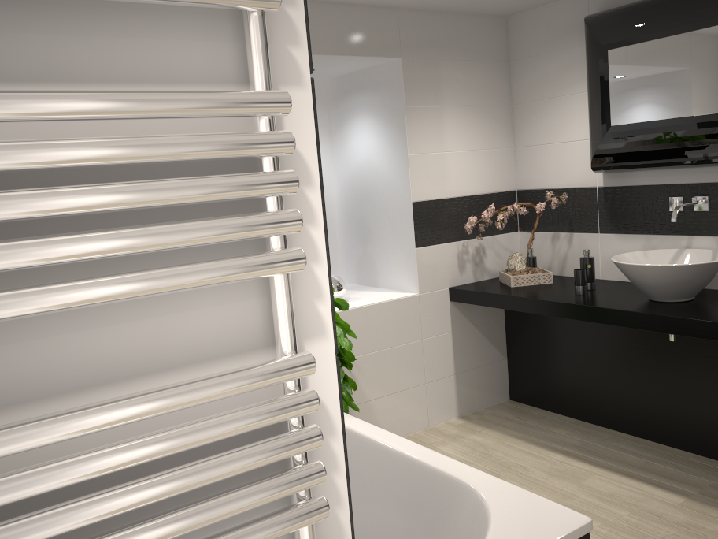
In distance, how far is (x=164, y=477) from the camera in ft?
1.86

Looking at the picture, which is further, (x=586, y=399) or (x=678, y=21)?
(x=586, y=399)

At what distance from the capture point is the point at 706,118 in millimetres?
3253

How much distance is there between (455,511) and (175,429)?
167 cm

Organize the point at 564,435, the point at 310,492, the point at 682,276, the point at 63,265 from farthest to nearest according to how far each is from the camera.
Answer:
the point at 564,435 > the point at 682,276 > the point at 310,492 > the point at 63,265

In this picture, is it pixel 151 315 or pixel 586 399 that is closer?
pixel 151 315

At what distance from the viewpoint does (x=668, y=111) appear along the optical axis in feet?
11.1

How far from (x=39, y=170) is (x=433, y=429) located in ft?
13.2

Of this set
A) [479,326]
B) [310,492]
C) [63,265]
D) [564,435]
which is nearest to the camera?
[63,265]

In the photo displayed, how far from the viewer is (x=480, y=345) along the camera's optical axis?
455 cm

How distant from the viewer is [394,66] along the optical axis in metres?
4.11

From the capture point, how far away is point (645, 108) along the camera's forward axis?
3501 mm

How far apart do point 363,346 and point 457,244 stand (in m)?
0.91

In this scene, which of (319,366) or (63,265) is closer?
(63,265)

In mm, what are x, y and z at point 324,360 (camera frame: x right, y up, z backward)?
(-34, -91, -701)

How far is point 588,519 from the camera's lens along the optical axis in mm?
1770

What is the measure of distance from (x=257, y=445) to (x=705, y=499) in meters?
3.17

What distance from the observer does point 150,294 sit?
0.55 m

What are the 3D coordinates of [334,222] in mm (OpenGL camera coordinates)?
(-172, 326, -4853)

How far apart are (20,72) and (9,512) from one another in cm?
34

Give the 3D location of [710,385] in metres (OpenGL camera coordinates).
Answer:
(1.78, -0.59, -3.51)

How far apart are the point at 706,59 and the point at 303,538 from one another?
3.28 metres

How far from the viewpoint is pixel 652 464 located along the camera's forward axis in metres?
3.57
